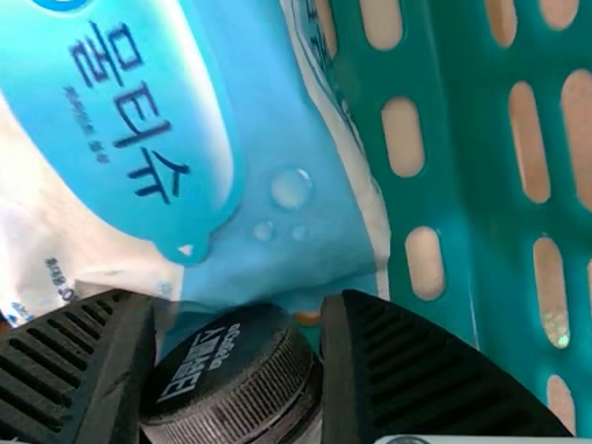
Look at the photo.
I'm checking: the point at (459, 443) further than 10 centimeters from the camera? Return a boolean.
False

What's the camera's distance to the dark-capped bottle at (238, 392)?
The camera is 10.2 centimeters from the dark-capped bottle at (238, 392).

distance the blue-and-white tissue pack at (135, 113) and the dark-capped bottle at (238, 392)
roughly 6.2 centimeters

